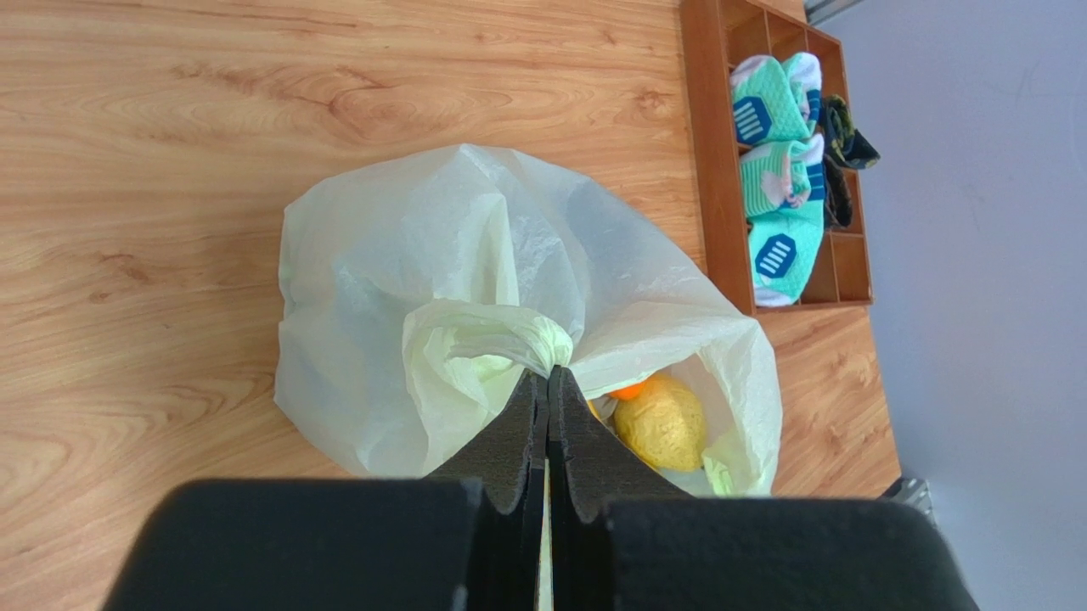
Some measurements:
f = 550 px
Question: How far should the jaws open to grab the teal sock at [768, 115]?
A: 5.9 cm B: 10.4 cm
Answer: A

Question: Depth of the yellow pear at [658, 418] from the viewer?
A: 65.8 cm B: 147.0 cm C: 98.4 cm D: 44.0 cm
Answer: D

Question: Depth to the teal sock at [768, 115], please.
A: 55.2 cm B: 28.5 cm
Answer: A

